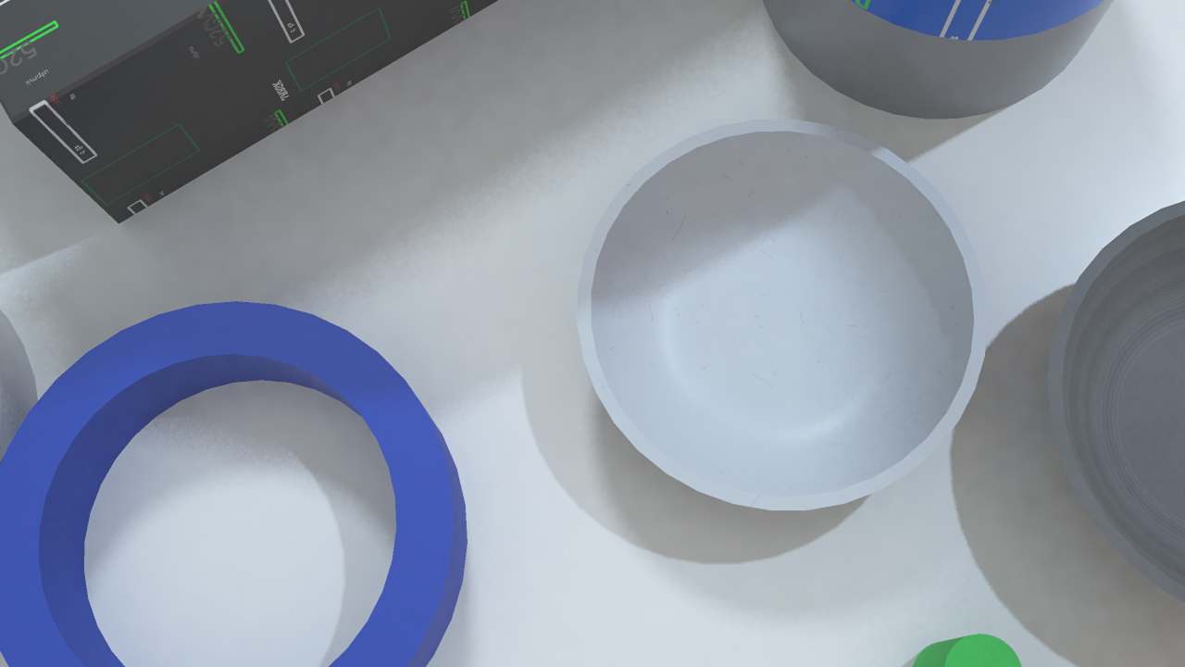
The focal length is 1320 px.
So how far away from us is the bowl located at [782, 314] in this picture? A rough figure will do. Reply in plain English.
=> By my estimate, the bowl located at [782, 314] is 308 mm from the camera.
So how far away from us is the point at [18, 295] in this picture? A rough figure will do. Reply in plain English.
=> By my estimate, the point at [18, 295] is 319 mm from the camera.
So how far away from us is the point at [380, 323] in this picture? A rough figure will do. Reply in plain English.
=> By my estimate, the point at [380, 323] is 314 mm from the camera.
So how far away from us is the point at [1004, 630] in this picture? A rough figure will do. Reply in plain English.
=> By my estimate, the point at [1004, 630] is 291 mm from the camera.
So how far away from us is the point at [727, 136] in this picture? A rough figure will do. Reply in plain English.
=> By my estimate, the point at [727, 136] is 300 mm from the camera.
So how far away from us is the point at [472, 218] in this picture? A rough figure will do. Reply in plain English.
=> By my estimate, the point at [472, 218] is 321 mm from the camera.
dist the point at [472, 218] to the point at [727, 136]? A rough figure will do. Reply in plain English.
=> The direct distance between the point at [472, 218] and the point at [727, 136] works out to 66 mm.
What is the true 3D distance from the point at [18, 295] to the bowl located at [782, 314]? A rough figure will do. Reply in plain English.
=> From the point at [18, 295] to the bowl located at [782, 314] it is 184 mm.
